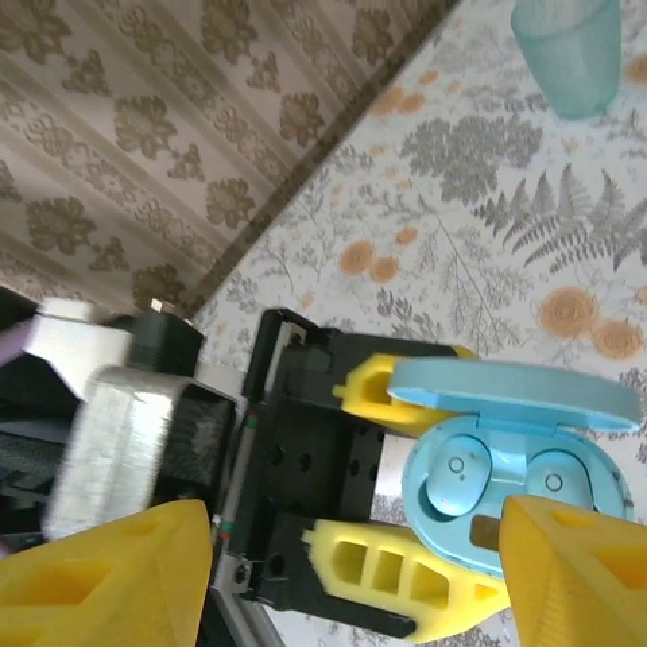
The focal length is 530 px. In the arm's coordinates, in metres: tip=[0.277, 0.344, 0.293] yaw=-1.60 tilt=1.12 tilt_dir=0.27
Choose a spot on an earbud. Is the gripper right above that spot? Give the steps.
Earbud: pixel (556, 477)
Going straight down, the gripper lands at: (470, 568)
Error right in the picture: about 0.026 m
Error up in the picture: about 0.018 m
Picture right, in the arm's axes = (cos(yaw), sin(yaw)) = (cos(-1.60), sin(-1.60)) = (-0.029, -1.000)
Picture up, in the arm's axes = (-sin(yaw), cos(yaw)) = (1.000, -0.029)
Move = error right * picture right + error up * picture up = 0.026 * (-0.029, -1.000) + 0.018 * (1.000, -0.029) = (0.017, -0.027) m
New position = tip + move = (0.277, 0.344) + (0.017, -0.027) = (0.294, 0.317) m
Distance to move = sqrt(0.017^2 + (-0.027)^2) = 0.032 m
Lined up (within 0.02 m)? 0.032 >= 0.02, so no
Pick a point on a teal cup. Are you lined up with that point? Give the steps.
Teal cup: pixel (568, 39)
Going straight down, the gripper lands at: (470, 568)
Error right in the picture: about 0.086 m
Error up in the picture: about 0.361 m
Picture right, in the arm's axes = (cos(yaw), sin(yaw)) = (cos(-1.60), sin(-1.60)) = (-0.029, -1.000)
Picture up, in the arm's axes = (-sin(yaw), cos(yaw)) = (1.000, -0.029)
Move = error right * picture right + error up * picture up = 0.086 * (-0.029, -1.000) + 0.361 * (1.000, -0.029) = (0.359, -0.096) m
New position = tip + move = (0.277, 0.344) + (0.359, -0.096) = (0.636, 0.248) m
Distance to move = sqrt(0.359^2 + (-0.096)^2) = 0.372 m
Lined up (within 0.02 m)? 0.372 >= 0.02, so no
